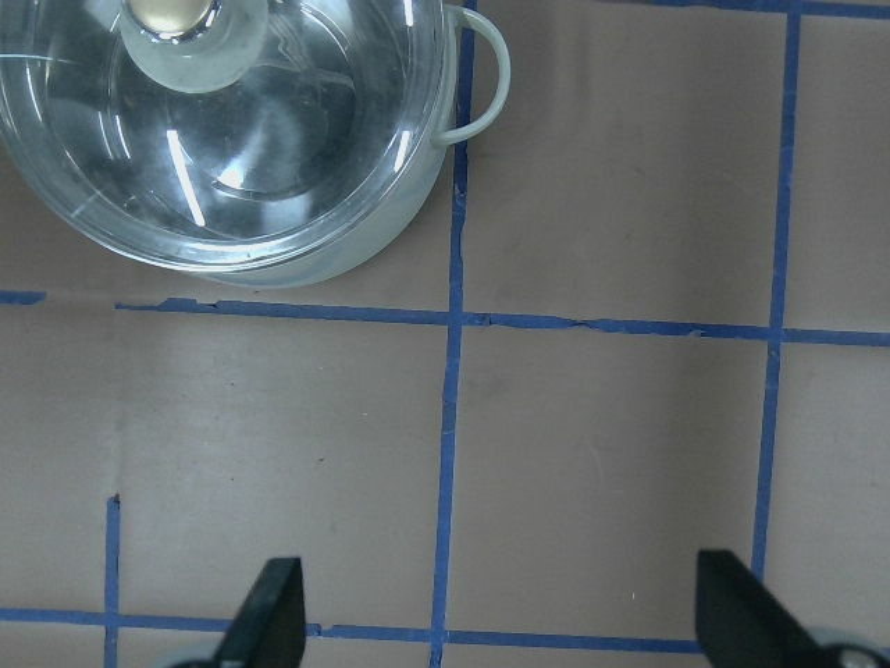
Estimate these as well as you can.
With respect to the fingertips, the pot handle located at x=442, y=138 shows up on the left side of the frame.
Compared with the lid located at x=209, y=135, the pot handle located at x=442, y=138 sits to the right in the photo.
